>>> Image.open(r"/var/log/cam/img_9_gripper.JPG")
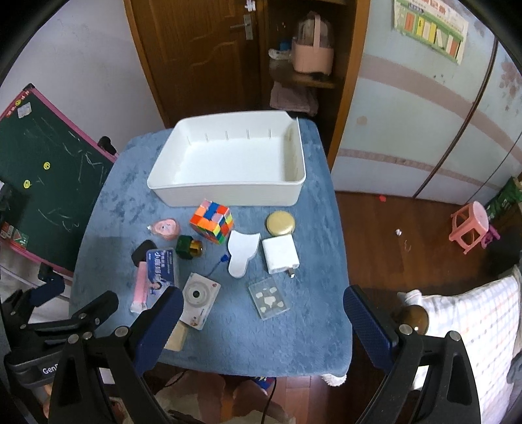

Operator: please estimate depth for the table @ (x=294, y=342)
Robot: 28.6cm.
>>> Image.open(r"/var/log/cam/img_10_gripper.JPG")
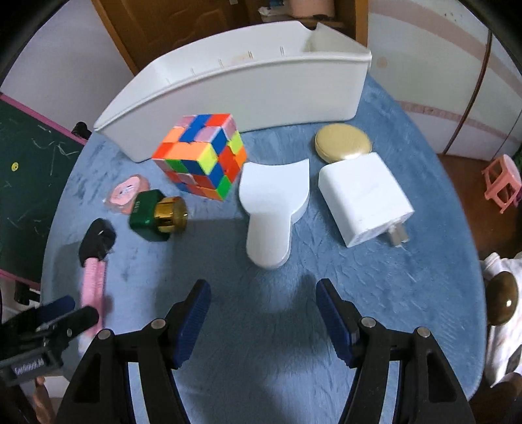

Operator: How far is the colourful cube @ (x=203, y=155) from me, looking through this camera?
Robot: 12.3cm.
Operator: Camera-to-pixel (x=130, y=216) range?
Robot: 13.4cm.
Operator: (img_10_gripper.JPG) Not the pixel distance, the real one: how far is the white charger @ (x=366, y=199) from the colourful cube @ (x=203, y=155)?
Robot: 10.8cm.
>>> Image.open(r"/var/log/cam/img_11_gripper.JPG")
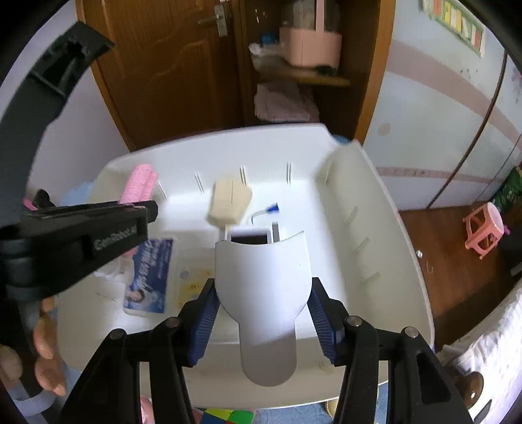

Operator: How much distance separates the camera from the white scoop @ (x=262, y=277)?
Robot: 9.4cm.
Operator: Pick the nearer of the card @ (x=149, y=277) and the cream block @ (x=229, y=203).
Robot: The card.
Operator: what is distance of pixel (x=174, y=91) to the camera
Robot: 83.0cm.
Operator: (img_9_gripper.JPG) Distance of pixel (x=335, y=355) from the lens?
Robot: 27.0cm.
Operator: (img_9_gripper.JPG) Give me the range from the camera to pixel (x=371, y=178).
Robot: 106.5cm.
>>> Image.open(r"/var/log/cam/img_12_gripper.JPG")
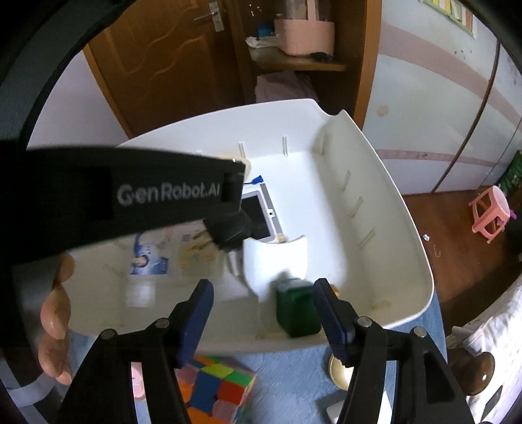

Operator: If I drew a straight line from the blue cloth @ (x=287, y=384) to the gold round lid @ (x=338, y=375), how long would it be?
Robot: 4.6cm.
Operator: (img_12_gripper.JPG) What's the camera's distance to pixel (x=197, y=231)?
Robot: 18.7cm.
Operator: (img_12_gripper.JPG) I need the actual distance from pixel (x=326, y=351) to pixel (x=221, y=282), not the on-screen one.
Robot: 11.8cm.
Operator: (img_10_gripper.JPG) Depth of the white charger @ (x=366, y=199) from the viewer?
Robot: 11.1cm.
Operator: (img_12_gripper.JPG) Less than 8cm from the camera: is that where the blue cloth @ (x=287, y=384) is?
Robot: No.
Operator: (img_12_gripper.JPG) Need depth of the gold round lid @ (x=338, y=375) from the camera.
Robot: 13.0cm.
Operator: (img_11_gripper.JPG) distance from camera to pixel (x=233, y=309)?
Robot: 8.8cm.
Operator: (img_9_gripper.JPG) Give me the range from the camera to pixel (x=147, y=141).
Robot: 53.7cm.
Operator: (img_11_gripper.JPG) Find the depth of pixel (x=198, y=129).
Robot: 108.5cm.
